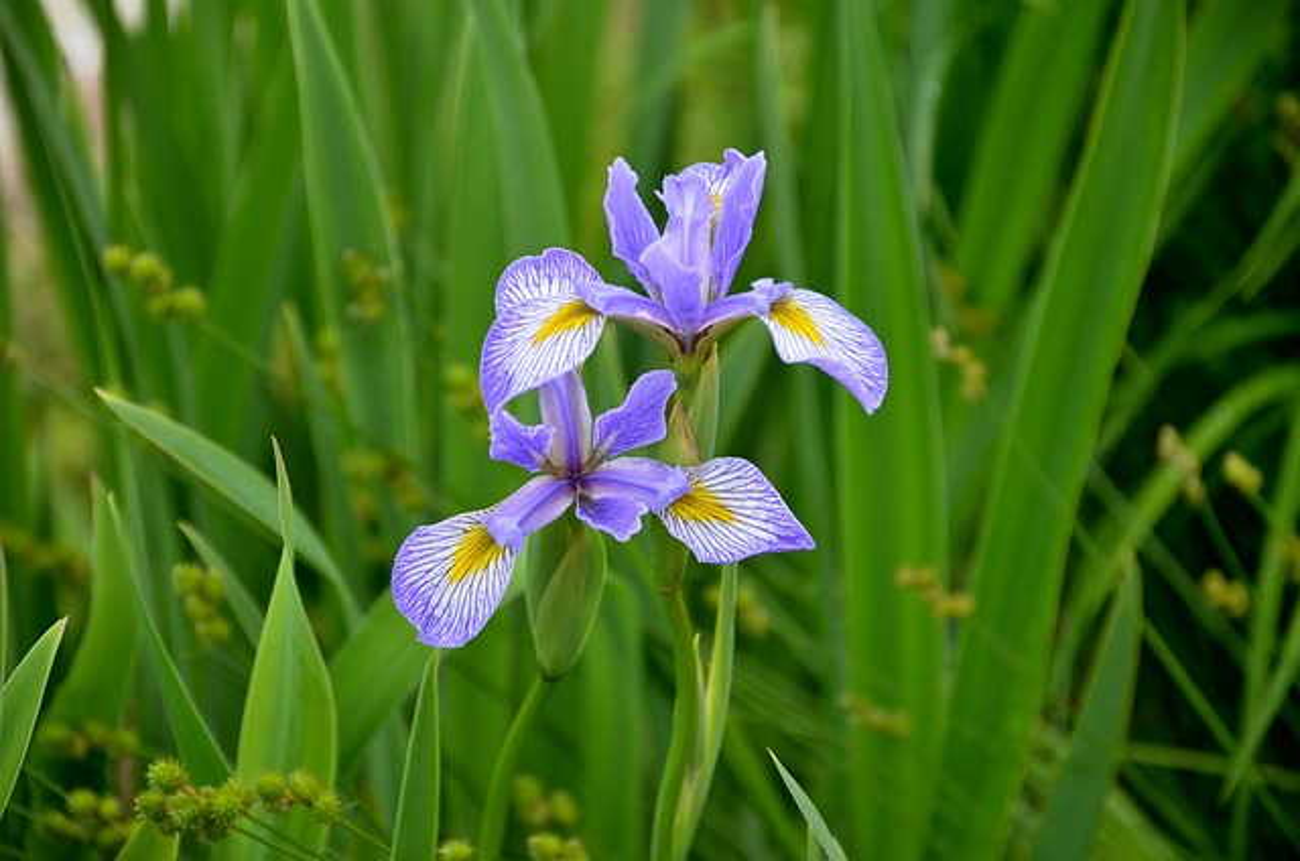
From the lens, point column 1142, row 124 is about 26.8 in away.
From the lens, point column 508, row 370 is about 18.6 in away.
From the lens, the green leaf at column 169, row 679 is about 22.0 in away.
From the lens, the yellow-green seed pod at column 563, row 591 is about 19.9 in away.
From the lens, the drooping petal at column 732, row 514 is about 19.0 in away.
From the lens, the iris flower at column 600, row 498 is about 19.5 in away.
